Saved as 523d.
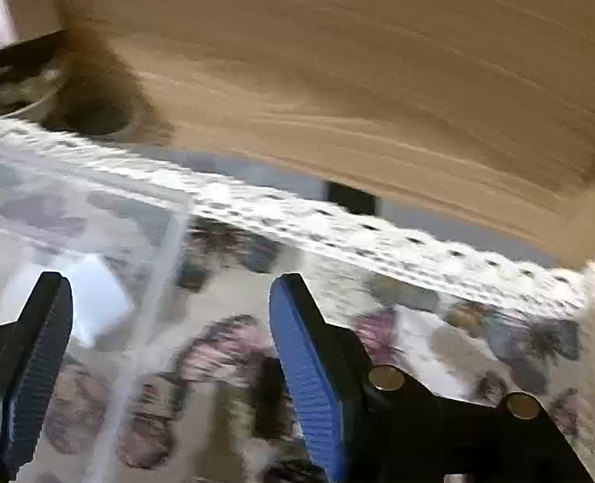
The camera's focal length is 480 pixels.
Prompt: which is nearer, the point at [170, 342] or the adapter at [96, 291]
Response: The adapter at [96, 291].

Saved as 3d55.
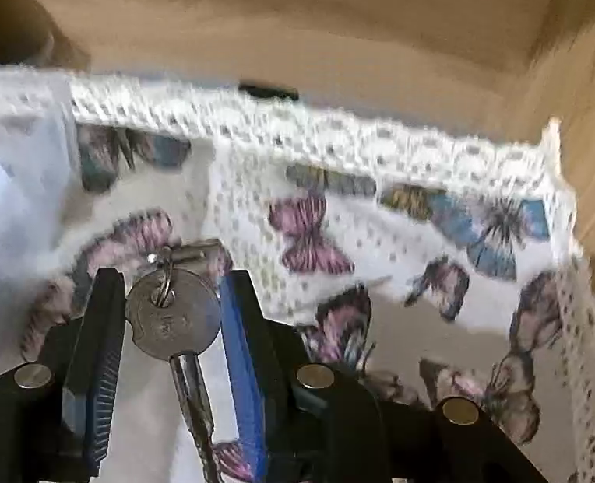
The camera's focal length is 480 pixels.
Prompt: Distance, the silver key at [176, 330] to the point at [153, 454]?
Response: 3.8 inches.

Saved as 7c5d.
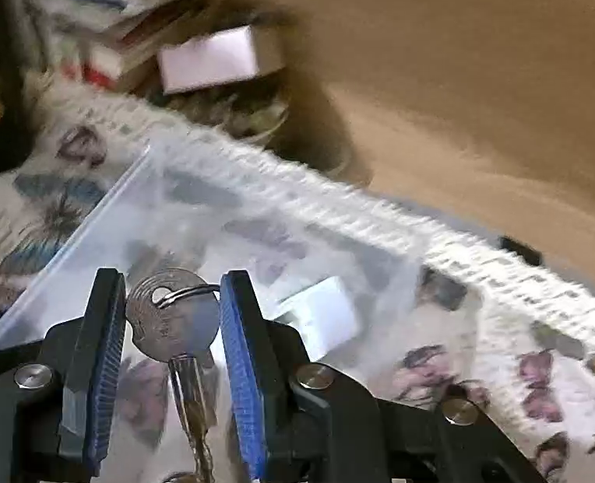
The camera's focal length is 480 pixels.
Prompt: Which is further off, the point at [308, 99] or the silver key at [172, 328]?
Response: The point at [308, 99].

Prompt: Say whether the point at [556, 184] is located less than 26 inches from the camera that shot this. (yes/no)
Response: Yes.

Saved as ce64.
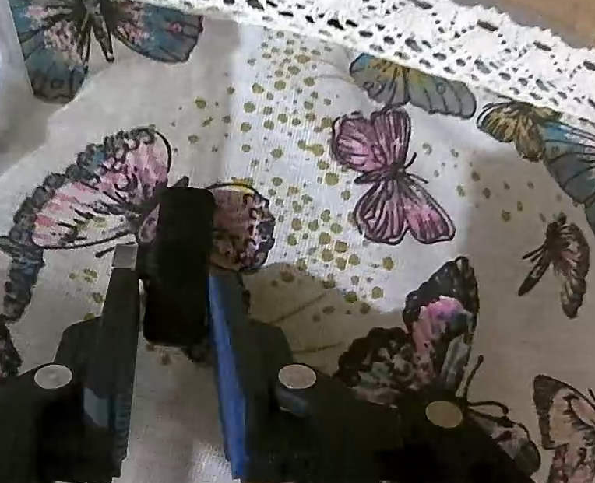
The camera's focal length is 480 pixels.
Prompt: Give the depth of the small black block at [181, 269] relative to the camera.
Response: 4.9 inches.

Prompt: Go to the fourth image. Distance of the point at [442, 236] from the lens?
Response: 6.3 inches.

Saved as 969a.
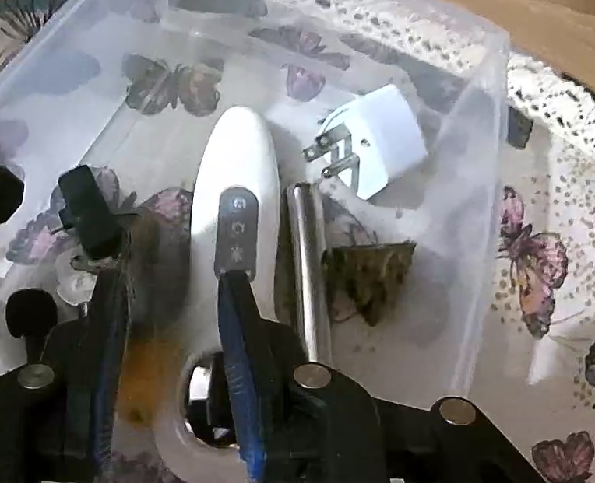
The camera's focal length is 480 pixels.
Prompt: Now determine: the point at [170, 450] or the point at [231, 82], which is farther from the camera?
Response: The point at [231, 82].

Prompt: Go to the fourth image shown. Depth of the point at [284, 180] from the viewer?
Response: 6.0 inches.

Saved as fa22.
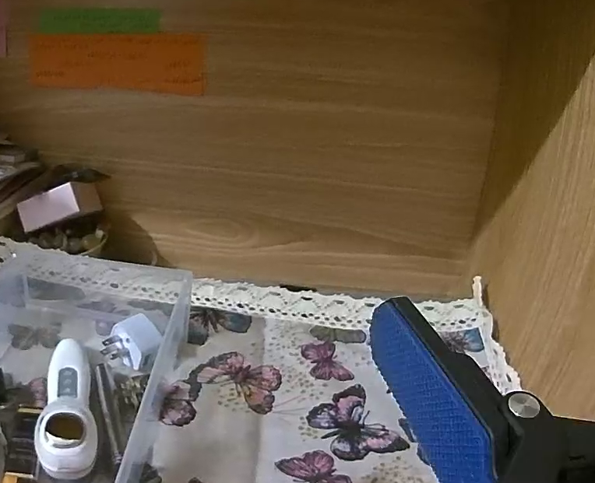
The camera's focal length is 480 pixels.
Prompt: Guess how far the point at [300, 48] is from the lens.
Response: 17.8 inches.

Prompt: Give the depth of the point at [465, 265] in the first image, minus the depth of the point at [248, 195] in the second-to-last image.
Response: 5.3 inches.

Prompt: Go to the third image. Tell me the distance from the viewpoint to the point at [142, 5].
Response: 10.6 inches.

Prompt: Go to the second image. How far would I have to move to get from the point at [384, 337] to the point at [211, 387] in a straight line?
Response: 3.4 inches.

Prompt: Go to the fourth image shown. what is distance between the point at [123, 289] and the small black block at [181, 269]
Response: 0.9 inches.

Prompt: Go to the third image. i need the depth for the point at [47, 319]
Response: 7.7 inches.

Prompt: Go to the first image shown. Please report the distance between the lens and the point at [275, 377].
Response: 9.9 inches.

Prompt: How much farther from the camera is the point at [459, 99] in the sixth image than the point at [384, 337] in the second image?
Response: 9.3 inches.

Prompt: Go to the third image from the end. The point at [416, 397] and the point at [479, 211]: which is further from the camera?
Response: The point at [479, 211].

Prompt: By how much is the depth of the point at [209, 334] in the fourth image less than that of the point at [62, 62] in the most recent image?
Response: 13.1 inches.

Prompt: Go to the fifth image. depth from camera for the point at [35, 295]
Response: 6.0 inches.

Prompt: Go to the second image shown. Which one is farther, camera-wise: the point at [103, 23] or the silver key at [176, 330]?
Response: The point at [103, 23].

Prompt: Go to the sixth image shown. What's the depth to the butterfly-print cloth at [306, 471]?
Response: 12.6 inches.

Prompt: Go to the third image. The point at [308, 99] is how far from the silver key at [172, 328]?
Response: 11.9 inches.

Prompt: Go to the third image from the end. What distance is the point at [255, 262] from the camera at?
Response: 5.6 inches.

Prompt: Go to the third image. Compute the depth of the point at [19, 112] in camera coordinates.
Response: 12.2 inches.

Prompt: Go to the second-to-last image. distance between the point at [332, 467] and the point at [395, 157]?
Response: 5.7 inches.

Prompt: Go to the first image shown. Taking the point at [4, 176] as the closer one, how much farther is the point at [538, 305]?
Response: 2.2 inches.

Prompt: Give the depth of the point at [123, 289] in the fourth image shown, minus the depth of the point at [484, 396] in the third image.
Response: -6.9 inches.

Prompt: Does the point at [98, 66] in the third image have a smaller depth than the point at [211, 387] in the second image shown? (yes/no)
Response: No.

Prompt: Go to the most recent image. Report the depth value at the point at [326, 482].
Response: 12.3 inches.

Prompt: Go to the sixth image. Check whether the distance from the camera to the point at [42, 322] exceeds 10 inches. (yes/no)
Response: Yes.

